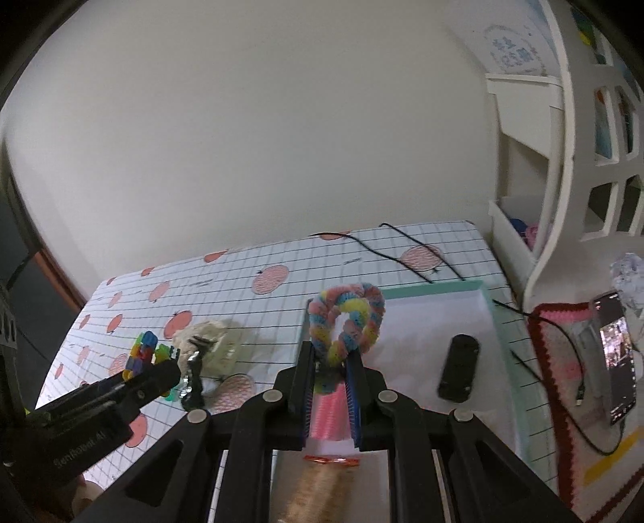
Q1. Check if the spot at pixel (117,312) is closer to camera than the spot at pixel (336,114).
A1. no

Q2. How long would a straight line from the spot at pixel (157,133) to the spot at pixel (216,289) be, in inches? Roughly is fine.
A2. 16 inches

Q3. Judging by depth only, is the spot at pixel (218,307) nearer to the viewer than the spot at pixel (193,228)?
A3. yes

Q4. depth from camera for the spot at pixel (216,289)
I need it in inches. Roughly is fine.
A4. 18 inches

